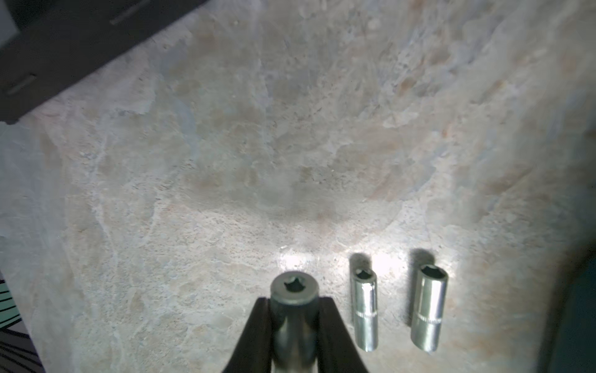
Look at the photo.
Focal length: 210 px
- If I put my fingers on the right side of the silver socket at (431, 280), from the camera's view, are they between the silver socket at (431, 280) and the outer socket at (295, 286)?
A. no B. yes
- A. no
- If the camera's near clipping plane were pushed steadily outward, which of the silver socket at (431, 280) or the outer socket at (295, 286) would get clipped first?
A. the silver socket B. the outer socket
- B. the outer socket
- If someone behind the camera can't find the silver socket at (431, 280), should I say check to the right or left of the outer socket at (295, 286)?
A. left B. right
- B. right
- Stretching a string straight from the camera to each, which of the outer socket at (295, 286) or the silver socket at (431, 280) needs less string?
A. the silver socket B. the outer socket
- B. the outer socket
